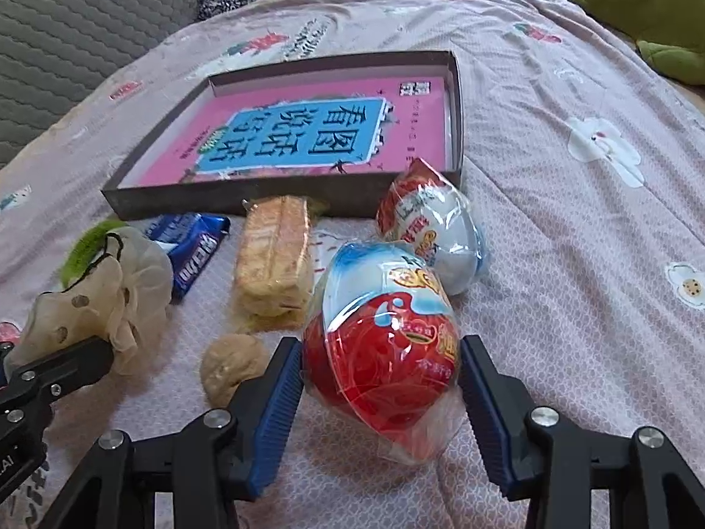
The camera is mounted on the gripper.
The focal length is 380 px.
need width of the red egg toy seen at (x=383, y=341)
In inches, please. 1.7 inches
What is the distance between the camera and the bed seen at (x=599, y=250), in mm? 185 millimeters
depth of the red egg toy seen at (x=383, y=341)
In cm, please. 9.4 centimeters
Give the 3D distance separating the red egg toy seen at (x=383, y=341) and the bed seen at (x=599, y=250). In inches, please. 6.0 inches
